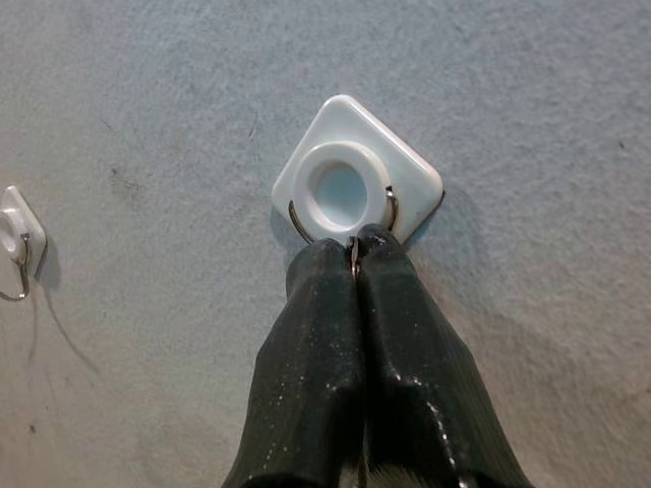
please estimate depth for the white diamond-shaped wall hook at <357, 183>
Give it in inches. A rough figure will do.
5 inches
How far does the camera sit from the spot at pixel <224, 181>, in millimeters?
156 millimeters
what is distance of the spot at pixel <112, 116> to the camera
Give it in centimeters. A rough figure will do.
18 centimeters
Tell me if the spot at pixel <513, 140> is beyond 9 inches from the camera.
no
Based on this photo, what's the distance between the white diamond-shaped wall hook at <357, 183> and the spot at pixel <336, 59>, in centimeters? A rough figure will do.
4 centimeters
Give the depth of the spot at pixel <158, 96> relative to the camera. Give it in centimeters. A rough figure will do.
16 centimeters
